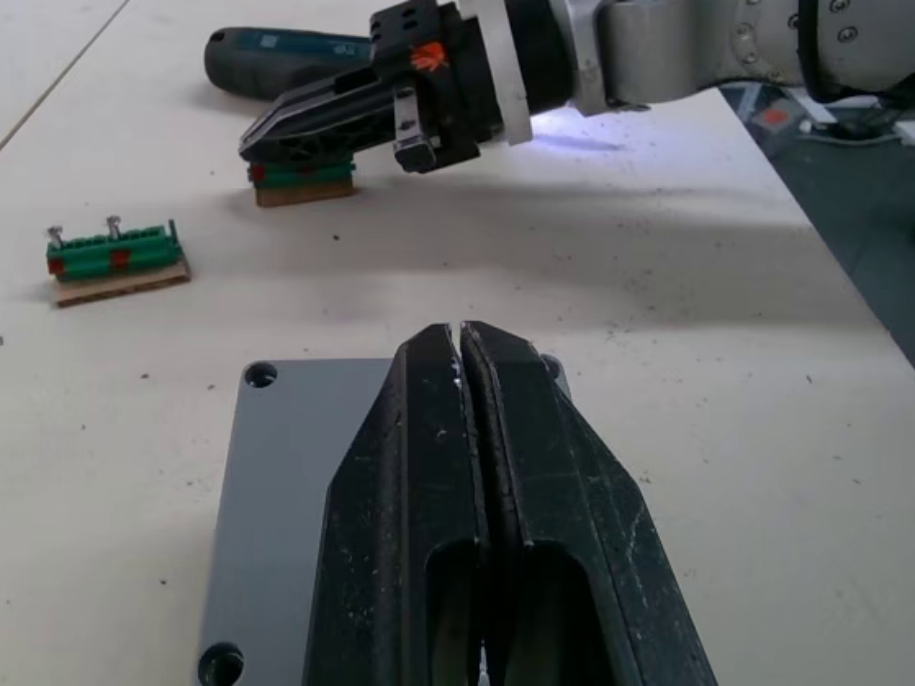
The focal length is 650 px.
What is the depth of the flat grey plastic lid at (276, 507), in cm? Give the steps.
Real span ~ 6.3 cm
Edge pixels: (237, 650), (318, 360)
Span in pixels = sqrt((318 - 237)**2 + (650 - 360)**2) = 301 px
Distance = focal length * real span / span in pixels = 650 * 6.3 / 301 = 13.6 cm
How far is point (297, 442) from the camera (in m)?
0.137
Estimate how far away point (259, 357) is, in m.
0.226
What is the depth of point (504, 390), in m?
0.073
